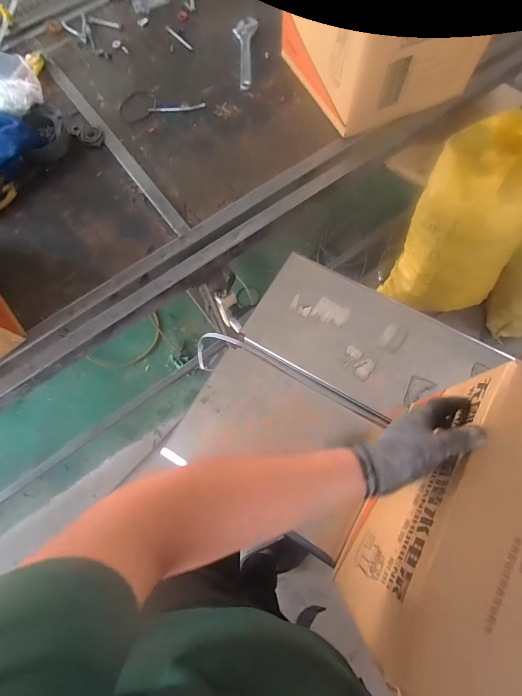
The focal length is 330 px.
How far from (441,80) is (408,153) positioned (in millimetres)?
685

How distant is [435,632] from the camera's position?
1.059ft

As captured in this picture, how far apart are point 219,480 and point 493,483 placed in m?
0.296

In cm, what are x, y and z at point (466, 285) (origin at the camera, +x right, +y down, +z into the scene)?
(80.8, -24.5, 130.8)

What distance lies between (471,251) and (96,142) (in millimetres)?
1239

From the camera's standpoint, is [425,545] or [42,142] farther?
[42,142]

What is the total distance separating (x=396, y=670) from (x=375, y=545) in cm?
17.4

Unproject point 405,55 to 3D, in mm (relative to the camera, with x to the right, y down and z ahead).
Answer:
(312, -631, 719)

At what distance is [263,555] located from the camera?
1213 millimetres

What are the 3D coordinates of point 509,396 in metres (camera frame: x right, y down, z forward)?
(0.293, 0.057, 0.392)

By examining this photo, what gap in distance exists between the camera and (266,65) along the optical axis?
0.944 metres

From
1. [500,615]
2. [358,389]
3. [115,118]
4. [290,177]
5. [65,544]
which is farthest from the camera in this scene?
[115,118]

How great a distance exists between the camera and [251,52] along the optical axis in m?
0.966

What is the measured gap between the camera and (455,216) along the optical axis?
111.2 cm

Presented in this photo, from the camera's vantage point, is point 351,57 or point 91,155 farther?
point 91,155

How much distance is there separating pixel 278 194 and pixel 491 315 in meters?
1.214

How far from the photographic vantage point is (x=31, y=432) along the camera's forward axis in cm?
150.5

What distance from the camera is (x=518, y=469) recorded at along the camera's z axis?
366mm

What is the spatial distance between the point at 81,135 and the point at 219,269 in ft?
1.779

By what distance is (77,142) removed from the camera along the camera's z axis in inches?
34.64

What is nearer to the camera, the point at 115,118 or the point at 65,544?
the point at 65,544

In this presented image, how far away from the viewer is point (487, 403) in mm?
402

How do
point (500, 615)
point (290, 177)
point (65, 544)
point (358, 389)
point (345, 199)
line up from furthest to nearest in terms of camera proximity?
point (345, 199)
point (290, 177)
point (358, 389)
point (500, 615)
point (65, 544)
